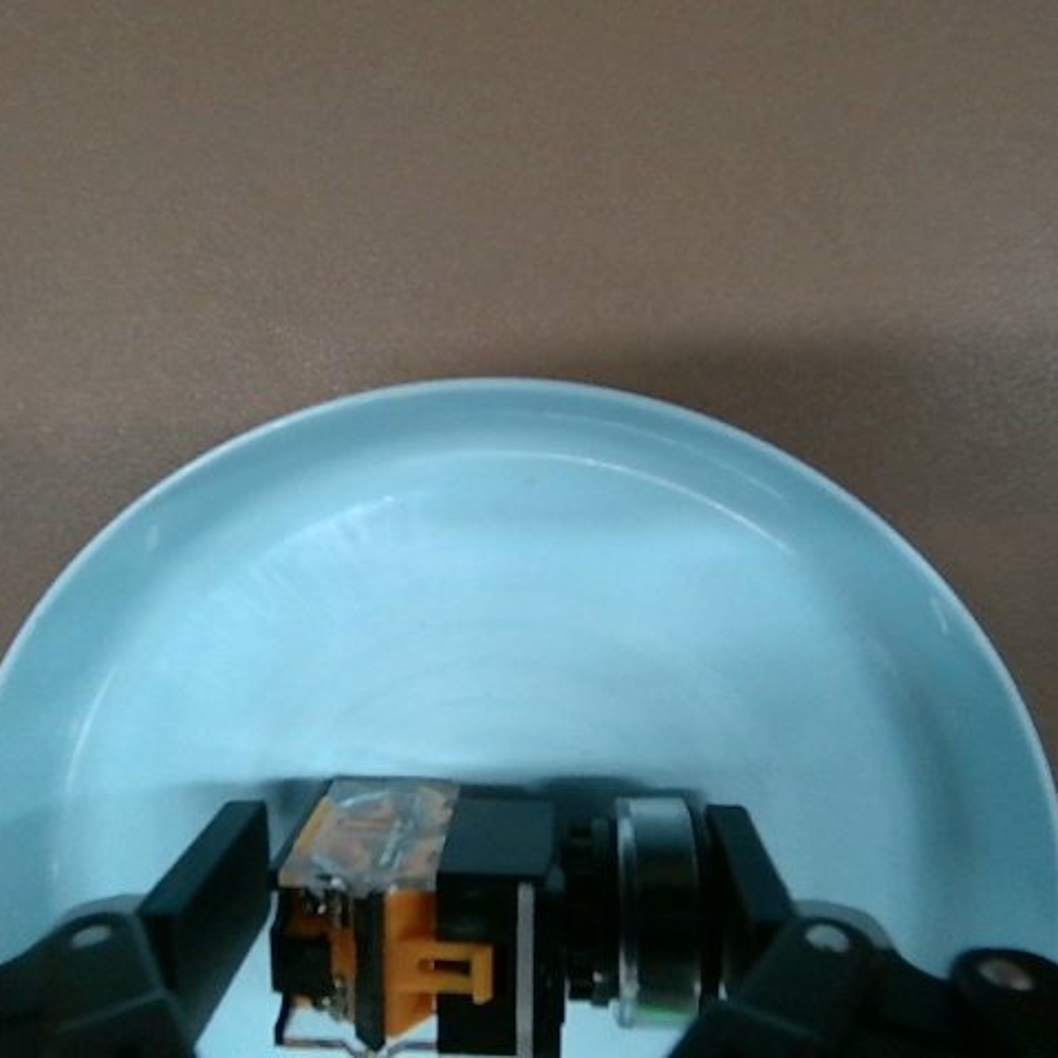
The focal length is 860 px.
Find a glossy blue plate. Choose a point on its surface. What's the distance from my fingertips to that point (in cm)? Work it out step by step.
Where the fingertips would meet: pixel (484, 861), depth ~ 16.4 cm
Glossy blue plate: pixel (490, 583), depth ~ 14.2 cm
Ahead = object depth - fingertip depth = 14.2 - 16.4 = -2.2 cm
Right of the fingertips ~ 0.2 cm
Down from the fingertips ~ -5.5 cm
Distance = sqrt(ahead**2 + right**2 + down**2) = sqrt((-2.2)**2 + 0.2**2 + (-5.5)**2) = 5.9 cm
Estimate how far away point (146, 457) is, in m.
0.151
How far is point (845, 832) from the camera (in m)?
0.146
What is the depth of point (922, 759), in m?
0.142
